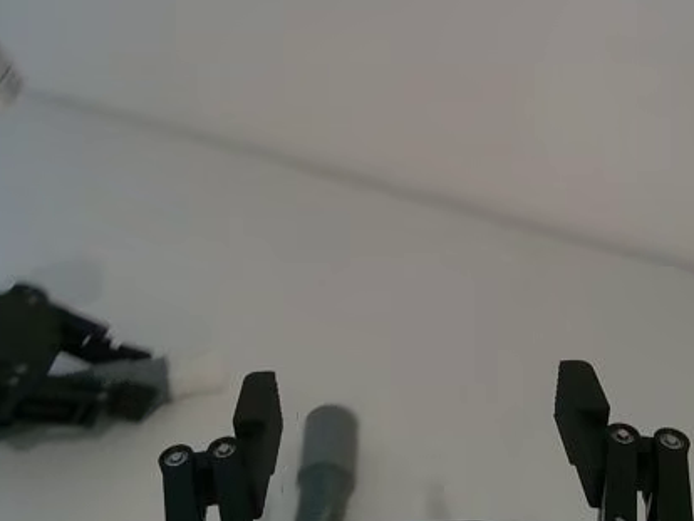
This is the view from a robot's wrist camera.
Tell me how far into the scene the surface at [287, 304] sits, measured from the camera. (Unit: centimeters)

46.0 cm

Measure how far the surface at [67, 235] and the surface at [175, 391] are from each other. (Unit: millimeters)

196 mm

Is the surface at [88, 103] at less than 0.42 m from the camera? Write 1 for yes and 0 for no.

0

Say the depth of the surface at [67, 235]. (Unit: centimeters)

51.4 cm

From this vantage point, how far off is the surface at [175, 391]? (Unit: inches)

15.2 in

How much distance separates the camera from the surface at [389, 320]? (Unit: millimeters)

444 mm

